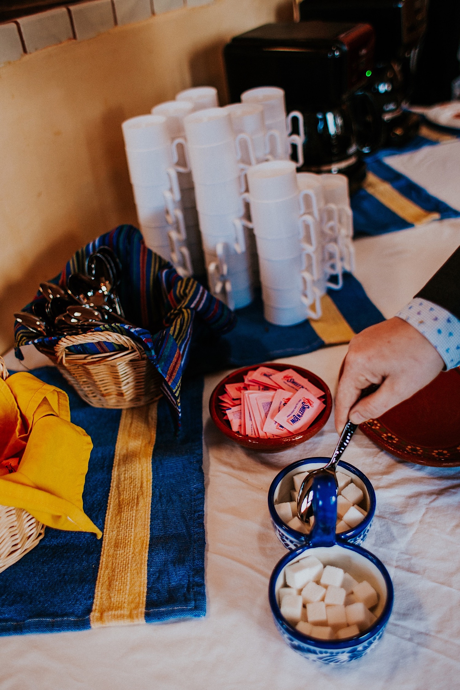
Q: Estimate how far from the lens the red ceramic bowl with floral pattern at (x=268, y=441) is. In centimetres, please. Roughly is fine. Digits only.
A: 92
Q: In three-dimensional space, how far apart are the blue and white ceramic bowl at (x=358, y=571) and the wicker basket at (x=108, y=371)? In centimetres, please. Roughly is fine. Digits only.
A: 39
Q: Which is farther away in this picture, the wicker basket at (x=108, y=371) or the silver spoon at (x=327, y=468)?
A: wicker basket
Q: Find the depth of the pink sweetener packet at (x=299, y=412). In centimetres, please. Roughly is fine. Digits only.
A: 94
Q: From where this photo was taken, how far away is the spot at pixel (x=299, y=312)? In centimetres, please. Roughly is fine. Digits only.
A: 121
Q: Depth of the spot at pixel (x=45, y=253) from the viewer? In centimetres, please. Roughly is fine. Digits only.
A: 129
